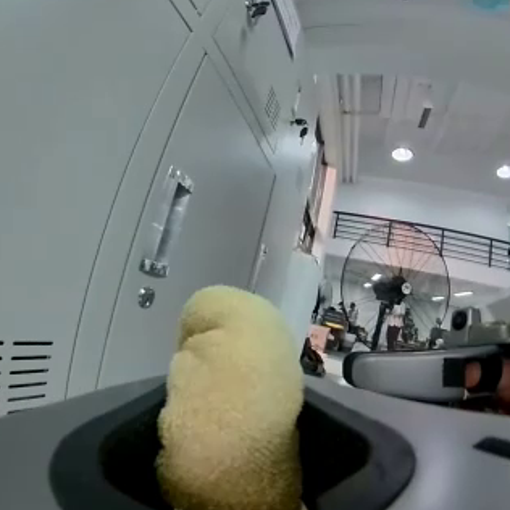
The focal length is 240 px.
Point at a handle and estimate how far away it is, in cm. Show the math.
Position in the image: (165, 229)
Endpoints: (151, 274), (182, 173)
Size in the image = sqrt((182 - 151)^2 + (274 - 173)^2) = 106 px
True size ≈ 10.9 cm
Depth = focal length * true size / size in the image = 240 * 10.9 / 106 = 24.7 cm
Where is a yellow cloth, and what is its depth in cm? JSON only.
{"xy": [229, 459], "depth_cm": 6.6}
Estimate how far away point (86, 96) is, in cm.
13.9
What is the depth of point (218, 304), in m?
0.089
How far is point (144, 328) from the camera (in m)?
0.238
